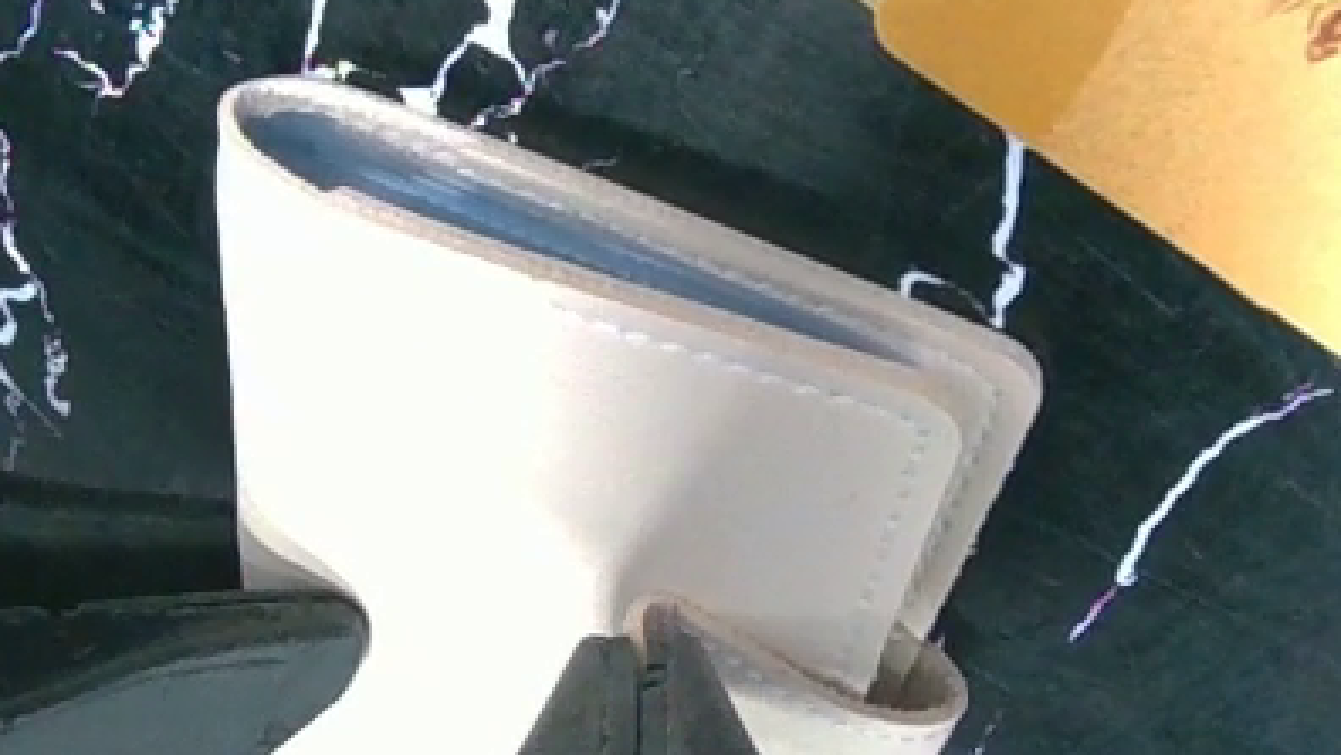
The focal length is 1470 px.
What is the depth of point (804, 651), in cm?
15.2
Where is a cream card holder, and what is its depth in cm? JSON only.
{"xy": [590, 414], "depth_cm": 14.1}
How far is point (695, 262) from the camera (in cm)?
13.1
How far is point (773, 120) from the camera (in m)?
0.13
